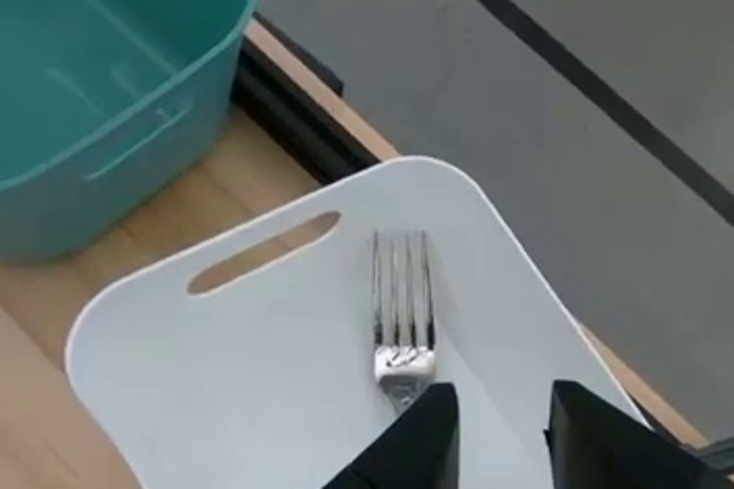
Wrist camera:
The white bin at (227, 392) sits 0.174m from the gripper's fingertips.
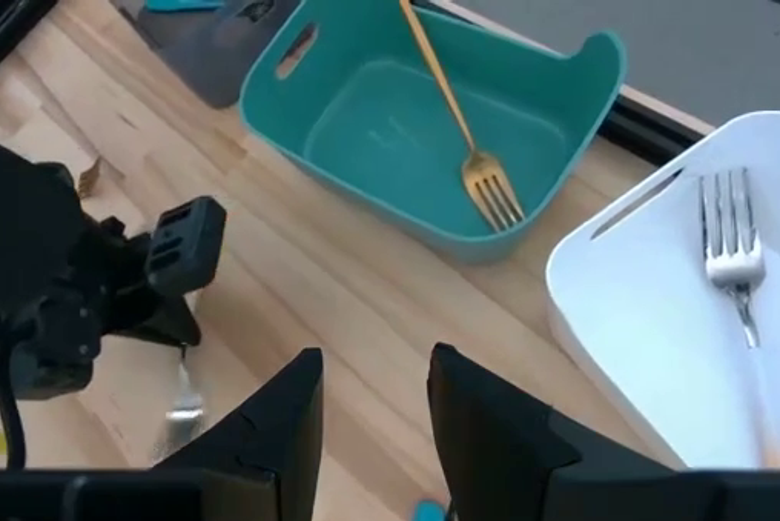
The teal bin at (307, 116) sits 0.303m from the gripper's fingertips.
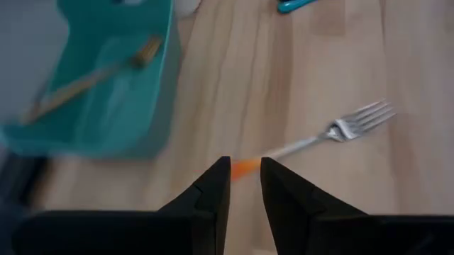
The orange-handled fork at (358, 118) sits 0.202m from the gripper's fingertips.
